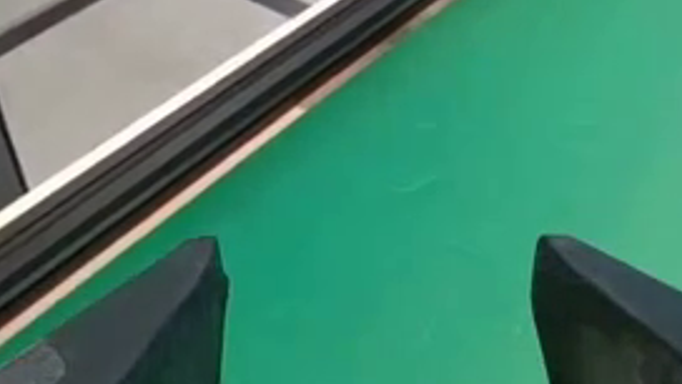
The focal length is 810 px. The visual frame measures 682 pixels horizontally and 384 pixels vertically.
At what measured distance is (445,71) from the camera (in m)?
0.354

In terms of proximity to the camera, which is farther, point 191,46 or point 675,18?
point 191,46

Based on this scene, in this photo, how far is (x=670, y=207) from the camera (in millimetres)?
300

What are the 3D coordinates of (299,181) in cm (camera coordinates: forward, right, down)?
(30.6, -1.6, -0.4)

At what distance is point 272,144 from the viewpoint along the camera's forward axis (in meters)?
0.320

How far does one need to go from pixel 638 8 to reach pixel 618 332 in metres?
0.344

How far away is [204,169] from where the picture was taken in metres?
0.305

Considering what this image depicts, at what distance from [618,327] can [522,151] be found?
0.241 metres

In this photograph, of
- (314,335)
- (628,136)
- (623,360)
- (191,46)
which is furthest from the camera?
(191,46)

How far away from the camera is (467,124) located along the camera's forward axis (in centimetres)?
33.0

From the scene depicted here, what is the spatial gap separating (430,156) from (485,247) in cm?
4.8

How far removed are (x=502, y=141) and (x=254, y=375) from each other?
0.453ft

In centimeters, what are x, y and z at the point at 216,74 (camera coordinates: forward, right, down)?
(32.1, -5.0, -4.7)

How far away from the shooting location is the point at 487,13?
38.7 cm

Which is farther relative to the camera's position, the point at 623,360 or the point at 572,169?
the point at 572,169

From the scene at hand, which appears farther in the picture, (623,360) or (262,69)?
(262,69)

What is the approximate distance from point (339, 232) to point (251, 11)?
1559mm

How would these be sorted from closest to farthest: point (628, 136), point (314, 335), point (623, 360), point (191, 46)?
point (623, 360)
point (314, 335)
point (628, 136)
point (191, 46)

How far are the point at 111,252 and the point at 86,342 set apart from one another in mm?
211

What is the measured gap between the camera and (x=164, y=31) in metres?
1.722

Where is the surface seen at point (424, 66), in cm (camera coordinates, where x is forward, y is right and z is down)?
(35.7, 3.7, -5.5)

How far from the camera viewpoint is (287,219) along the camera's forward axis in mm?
294

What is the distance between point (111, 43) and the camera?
66.57 inches
